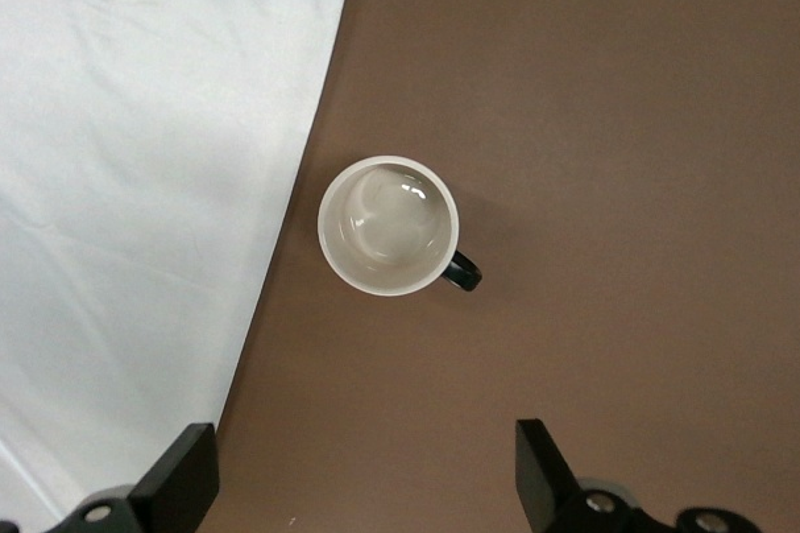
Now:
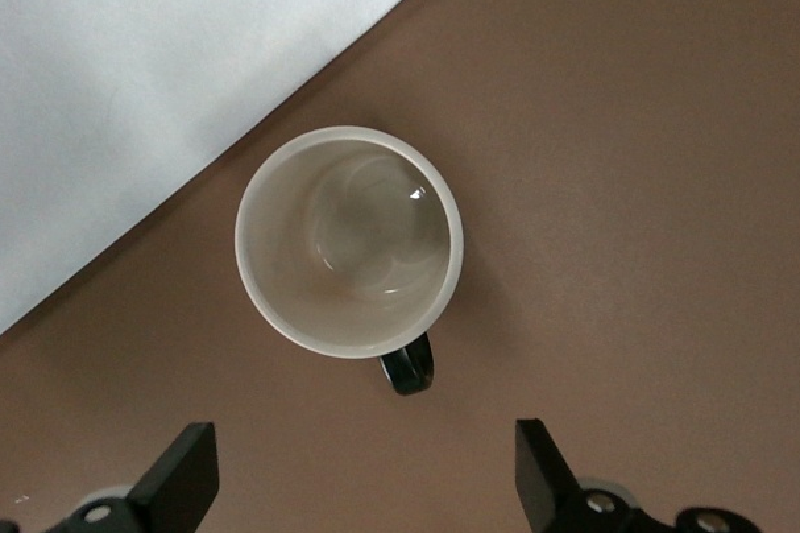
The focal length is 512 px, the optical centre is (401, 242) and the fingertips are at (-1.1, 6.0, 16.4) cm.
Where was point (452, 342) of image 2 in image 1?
[482, 252]
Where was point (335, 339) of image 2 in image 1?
[412, 282]
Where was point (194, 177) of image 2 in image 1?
[279, 236]
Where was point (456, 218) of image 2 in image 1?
[435, 176]
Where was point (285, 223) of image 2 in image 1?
[343, 243]
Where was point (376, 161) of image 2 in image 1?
[370, 178]
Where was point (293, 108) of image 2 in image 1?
[305, 176]
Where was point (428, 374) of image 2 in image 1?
[476, 270]
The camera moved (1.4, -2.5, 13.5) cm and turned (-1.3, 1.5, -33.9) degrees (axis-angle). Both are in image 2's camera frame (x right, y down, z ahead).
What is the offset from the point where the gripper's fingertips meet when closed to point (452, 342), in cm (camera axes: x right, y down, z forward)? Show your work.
Match in image 1: (482, 252)
Lens distortion: small
Corrected for the turn = (482, 252) rotated by (1.3, -1.5, 33.9) degrees = (453, 280)
Shift in y = 280 - 342 = -62 px
Pixels from centre = 280 - 242 = 38 px
Depth = (focal length × move down - pixels from centre × move ahead) / shift = (512 × (-2.5) - 38 × 13.5) / (-62) = (-1280 - 513) / (-62) = -1793 / (-62) = 28.9 cm
Right of the camera = (x - centre x) × depth / focal length = (452 - 401) × 28.9 / 512 = 2.9 cm
Down from the camera = (y - centre y) × depth / focal length = (342 - 242) × 28.9 / 512 = 5.6 cm
From the fingertips = (right, down, depth) - fingertips = (2.9, 5.6, 28.9) - (-1.1, 6.0, 16.4) = (4.0, -0.4, 12.5) cm
Between the fingers? no
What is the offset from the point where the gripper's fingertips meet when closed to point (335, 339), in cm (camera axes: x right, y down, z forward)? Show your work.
Match in image 1: (412, 282)
Lens distortion: small
Corrected for the turn = (412, 282) rotated by (1.3, -1.5, 33.9) degrees = (379, 266)
Shift in y = 266 - 339 = -73 px
Pixels from centre = 266 - 242 = 24 px
Depth = (focal length × move down - pixels from centre × move ahead) / shift = (512 × (-2.5) - 24 × 13.5) / (-73) = (-1280 - 324) / (-73) = -1604 / (-73) = 22.0 cm
Right of the camera = (x - centre x) × depth / focal length = (335 - 401) × 22.0 / 512 = -2.8 cm
Down from the camera = (y - centre y) × depth / focal length = (339 - 242) × 22.0 / 512 = 4.2 cm
From the fingertips = (right, down, depth) - fingertips = (-2.8, 4.2, 22.0) - (-1.1, 6.0, 16.4) = (-1.7, -1.8, 5.6) cm
Between the fingers? no
